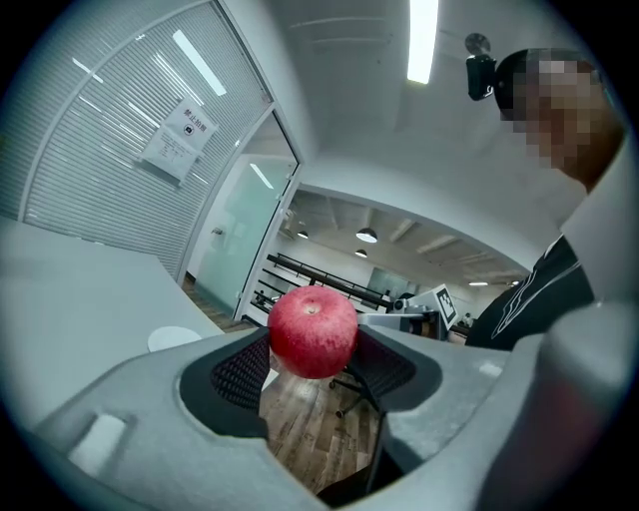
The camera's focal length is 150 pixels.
[request] What distance is pixel (x=190, y=333) from the camera at? In m, please. Round it. Reply in plain English.
[reply] I'd estimate 0.3 meters.
[request] What's the camera depth reading for pixel (x=402, y=231)? In m, please. Round it. Reply in plain English.
[reply] It's roughly 4.9 meters from the lens.
[request] Depth check: which is nearer the camera, pixel (x=237, y=322) or pixel (x=315, y=173)? Reply in plain English.
[reply] Looks like pixel (x=237, y=322).
